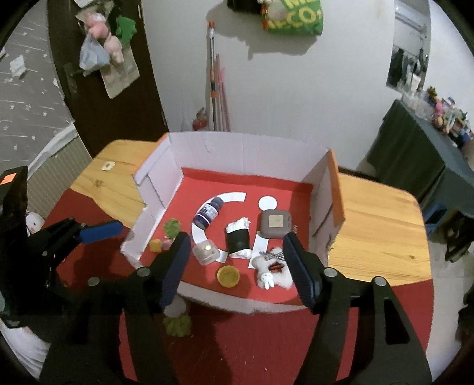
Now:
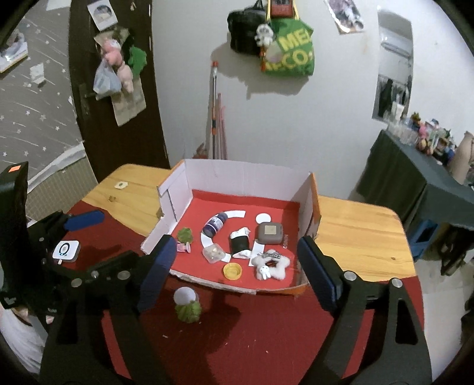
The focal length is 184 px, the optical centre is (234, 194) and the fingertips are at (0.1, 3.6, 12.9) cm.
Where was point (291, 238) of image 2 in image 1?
[301, 229]
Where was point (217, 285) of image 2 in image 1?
[210, 294]
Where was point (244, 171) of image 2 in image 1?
[243, 145]
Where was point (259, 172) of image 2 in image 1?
[261, 146]
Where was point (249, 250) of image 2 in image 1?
[249, 248]
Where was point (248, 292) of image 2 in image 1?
[246, 303]
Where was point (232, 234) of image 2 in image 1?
[228, 226]
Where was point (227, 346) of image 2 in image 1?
[222, 362]
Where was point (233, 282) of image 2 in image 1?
[229, 291]
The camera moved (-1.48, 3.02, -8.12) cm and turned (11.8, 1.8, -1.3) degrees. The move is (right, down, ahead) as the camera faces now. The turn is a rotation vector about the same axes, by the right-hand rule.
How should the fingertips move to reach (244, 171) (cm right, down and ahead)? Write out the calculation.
In image 1: (243, 145)
Lens distortion: small
Without the rotation = (243, 145) rotated by (-11.8, -1.8, 1.3) degrees = (238, 184)
Parallax in y = 184 - 171 = 13 px
Pixels from centre = 184 - 194 = -10 px
Depth = (focal length * move down - pixels from centre * move ahead) / parallax = (184 * 3.02 - (-10) * (-8.12)) / 13 = (555.68 - 81.2) / 13 = 474.48 / 13 = 36.5 cm
Right of the camera = (x - centre x) * depth / focal length = (244 - 234) * 36.5 / 184 = 2.0 cm
Down from the camera = (y - centre y) * depth / focal length = (171 - 194) * 36.5 / 184 = -4.6 cm
From the fingertips = (right, down, depth) - fingertips = (2.0, -4.6, 36.5) - (0.1, 3.6, 12.9) = (1.9, -8.2, 23.6) cm
If I closed now, would that point be between the fingertips? no
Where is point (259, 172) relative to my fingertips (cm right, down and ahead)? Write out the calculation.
In image 1: (261, 146)
Lens distortion: too large to triangulate
Depth ~ 36.6 cm
Right of the camera = (x - centre x) * depth / focal length = (259 - 234) * 36.6 / 184 = 5.0 cm
Down from the camera = (y - centre y) * depth / focal length = (172 - 194) * 36.6 / 184 = -4.4 cm
From the fingertips = (right, down, depth) - fingertips = (5.0, -4.4, 36.6) - (0.1, 3.6, 12.9) = (4.9, -8.0, 23.7) cm
If I closed now, would that point be between the fingertips? no
